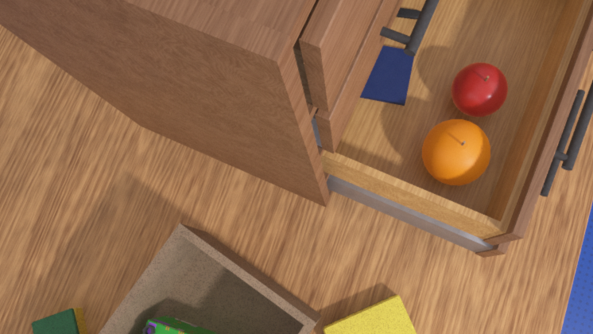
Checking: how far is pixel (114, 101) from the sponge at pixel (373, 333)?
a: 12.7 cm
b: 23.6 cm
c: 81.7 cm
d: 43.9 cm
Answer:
d
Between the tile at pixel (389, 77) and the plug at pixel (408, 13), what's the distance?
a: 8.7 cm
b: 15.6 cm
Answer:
a
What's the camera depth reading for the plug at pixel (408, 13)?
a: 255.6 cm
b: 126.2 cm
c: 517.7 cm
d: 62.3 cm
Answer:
d
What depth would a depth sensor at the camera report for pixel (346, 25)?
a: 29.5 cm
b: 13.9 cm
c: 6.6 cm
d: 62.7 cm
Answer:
a
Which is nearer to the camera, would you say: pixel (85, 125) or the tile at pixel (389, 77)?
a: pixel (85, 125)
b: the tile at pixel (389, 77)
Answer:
b
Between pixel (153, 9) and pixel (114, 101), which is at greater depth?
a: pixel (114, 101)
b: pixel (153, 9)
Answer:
a
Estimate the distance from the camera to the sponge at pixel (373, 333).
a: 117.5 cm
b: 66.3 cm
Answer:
b
